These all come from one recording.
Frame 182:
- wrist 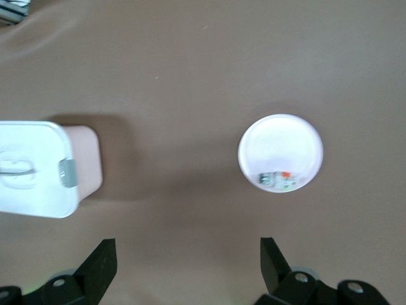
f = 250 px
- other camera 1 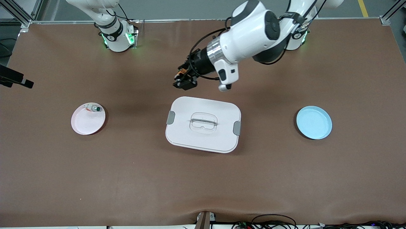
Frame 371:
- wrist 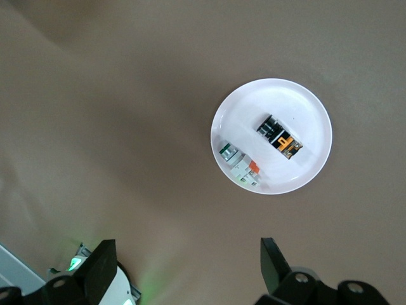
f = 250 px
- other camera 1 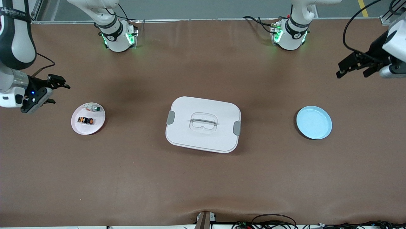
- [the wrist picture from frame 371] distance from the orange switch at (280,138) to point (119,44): 31.9 centimeters
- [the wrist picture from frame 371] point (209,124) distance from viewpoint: 42.3 centimeters
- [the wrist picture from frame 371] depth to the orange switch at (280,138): 36.1 centimeters
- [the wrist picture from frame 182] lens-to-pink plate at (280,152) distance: 58.0 centimeters
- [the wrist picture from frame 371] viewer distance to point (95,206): 54.2 centimeters
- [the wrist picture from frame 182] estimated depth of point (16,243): 88.9 centimeters
